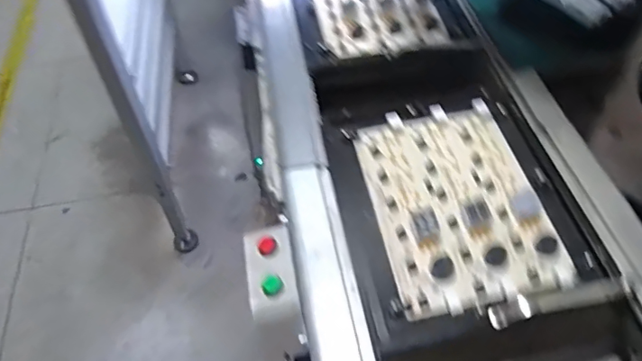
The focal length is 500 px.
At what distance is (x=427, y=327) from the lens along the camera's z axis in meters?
0.424

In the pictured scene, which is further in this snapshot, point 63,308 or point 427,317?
point 63,308

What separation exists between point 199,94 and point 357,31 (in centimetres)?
107.9

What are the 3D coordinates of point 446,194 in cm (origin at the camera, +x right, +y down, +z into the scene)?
(13.0, 1.3, 50.1)

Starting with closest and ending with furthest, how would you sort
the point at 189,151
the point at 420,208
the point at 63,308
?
the point at 420,208 < the point at 63,308 < the point at 189,151

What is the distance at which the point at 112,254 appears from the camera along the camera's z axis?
1.346 m

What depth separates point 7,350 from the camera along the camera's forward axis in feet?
3.967

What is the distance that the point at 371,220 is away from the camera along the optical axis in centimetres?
49.1

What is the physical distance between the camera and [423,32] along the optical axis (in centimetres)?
65.4

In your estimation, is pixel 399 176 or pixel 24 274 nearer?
pixel 399 176

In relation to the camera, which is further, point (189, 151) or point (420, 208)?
point (189, 151)

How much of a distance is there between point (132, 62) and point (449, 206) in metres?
0.755

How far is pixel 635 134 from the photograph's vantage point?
19.57 inches

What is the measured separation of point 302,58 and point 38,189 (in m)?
1.161

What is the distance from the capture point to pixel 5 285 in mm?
1306

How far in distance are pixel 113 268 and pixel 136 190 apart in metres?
0.266

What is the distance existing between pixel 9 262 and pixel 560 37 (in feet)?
4.423

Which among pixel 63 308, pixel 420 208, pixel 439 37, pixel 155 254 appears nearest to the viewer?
pixel 420 208

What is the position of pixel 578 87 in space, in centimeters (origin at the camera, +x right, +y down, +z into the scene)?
(33.2, -11.9, 60.3)

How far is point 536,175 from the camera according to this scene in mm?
506

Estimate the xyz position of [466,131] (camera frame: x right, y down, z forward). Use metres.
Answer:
(0.168, -0.056, 0.553)

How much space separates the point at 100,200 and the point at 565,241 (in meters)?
1.317

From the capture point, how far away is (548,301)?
43.1cm
